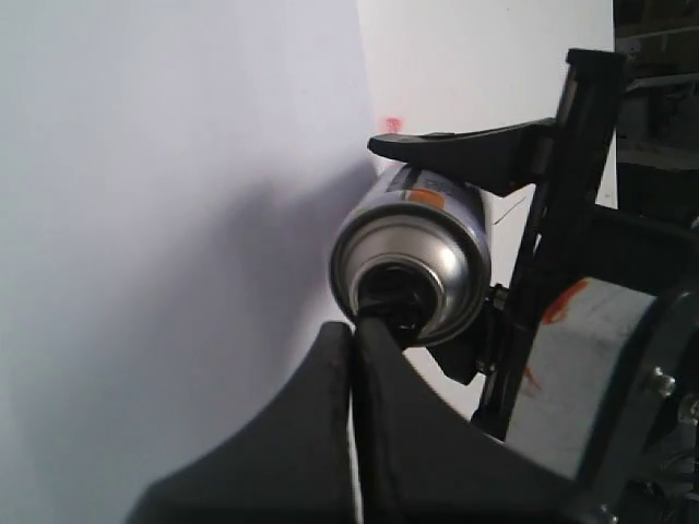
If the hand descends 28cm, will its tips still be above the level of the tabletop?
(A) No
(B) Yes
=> (A) No
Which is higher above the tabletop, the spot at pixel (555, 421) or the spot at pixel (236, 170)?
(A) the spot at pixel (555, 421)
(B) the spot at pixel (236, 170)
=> (A) the spot at pixel (555, 421)
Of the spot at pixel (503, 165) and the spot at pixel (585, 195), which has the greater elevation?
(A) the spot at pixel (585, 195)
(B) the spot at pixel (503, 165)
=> (A) the spot at pixel (585, 195)
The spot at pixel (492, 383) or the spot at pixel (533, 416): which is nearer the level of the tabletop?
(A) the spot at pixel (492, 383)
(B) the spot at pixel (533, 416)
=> (A) the spot at pixel (492, 383)
